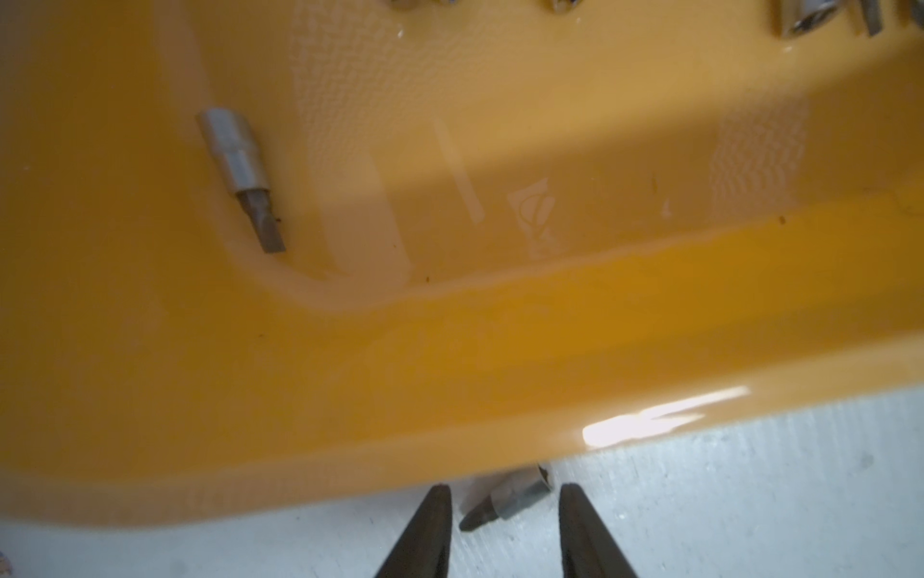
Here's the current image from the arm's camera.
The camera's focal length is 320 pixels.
1. Does reaching the shallow yellow plastic storage box at (598, 207) mean moving the hand left or right?
(a) right
(b) left
a
2. What forward distance along the approach axis separates the fingertips from the shallow yellow plastic storage box at (598, 207)?
(a) 18 mm
(b) 11 mm
(c) 6 mm
(d) 31 mm
d
3. Do the fingers need to come up or go down in the wrist cam's view to aim at the shallow yellow plastic storage box at (598, 207)?
(a) up
(b) down
a
